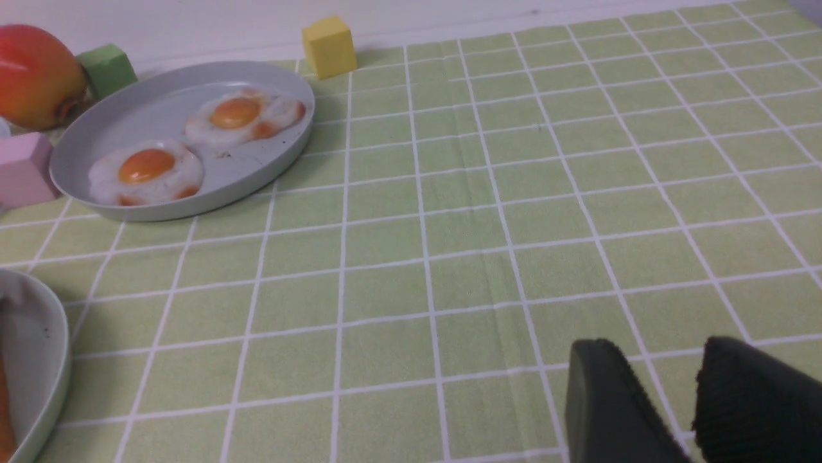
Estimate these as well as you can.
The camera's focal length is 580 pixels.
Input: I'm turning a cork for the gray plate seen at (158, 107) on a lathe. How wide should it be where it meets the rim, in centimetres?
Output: 18
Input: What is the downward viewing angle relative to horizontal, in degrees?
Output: 42
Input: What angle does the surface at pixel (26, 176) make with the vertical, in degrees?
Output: 1
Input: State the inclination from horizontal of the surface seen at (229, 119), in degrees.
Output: 9
